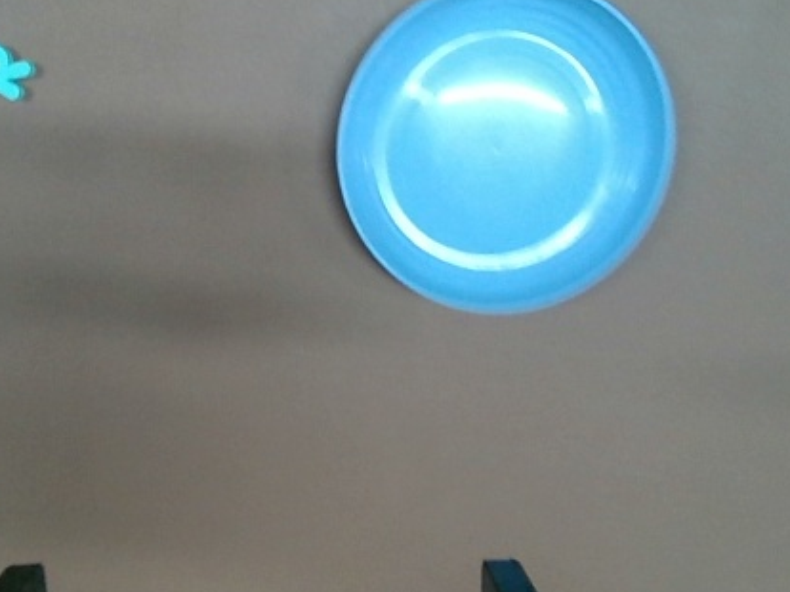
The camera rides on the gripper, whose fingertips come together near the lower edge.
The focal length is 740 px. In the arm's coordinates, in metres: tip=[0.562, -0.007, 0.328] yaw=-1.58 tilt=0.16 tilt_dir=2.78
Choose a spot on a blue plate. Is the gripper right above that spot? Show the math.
Blue plate: pixel (508, 128)
Where the gripper would land: (322, 261)
Offset right in the image ≈ 0.113 m
Offset up in the image ≈ 0.084 m
Image right, in the arm's axes = (cos(yaw), sin(yaw)) = (cos(-1.58), sin(-1.58)) = (-0.009, -1.000)
Image up, in the arm's axes = (-sin(yaw), cos(yaw)) = (1.000, -0.009)
Move = offset right · image right + offset up · image up = 0.113 · (-0.009, -1.000) + 0.084 · (1.000, -0.009) = (0.083, -0.114) m
Target = tip + move = (0.562, -0.007) + (0.083, -0.114) = (0.645, -0.121) m
Length of the move = √(0.083² + (-0.114)²) = 0.141 m
Lined up (within 0.02 m)? 0.141 ≥ 0.02, so no
